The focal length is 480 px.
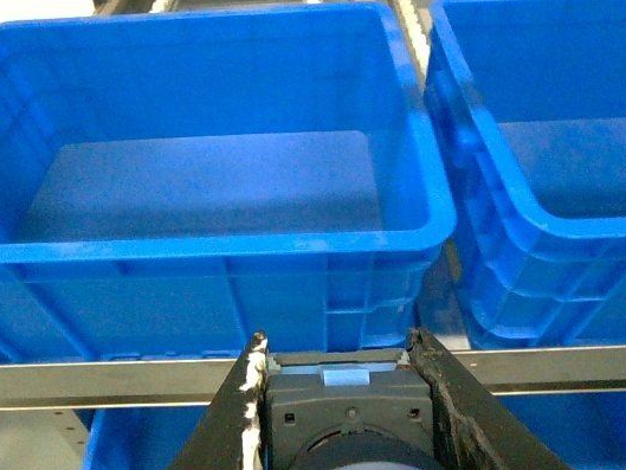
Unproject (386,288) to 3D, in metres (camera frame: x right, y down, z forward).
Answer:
(0.049, 0.036, 0.321)

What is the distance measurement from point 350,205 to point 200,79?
21.9 centimetres

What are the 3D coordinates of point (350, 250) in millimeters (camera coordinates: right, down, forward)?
(22, 9, 277)

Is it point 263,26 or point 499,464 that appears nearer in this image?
point 499,464

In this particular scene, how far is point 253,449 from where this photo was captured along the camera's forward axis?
0.230ft

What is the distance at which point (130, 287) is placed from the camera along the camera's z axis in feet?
1.016

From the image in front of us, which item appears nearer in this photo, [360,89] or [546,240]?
[546,240]

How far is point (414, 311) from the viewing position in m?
0.412

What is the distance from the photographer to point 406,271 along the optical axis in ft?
0.983

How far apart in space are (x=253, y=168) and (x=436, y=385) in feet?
1.623

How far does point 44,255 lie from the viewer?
0.279 metres

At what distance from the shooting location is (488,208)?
1.187 feet

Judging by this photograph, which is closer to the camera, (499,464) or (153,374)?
(499,464)

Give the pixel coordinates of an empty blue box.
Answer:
[182,250]

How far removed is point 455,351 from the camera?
0.382 metres

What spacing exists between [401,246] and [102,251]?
0.575 ft

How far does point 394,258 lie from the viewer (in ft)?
0.971

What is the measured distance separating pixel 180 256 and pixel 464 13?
394 millimetres
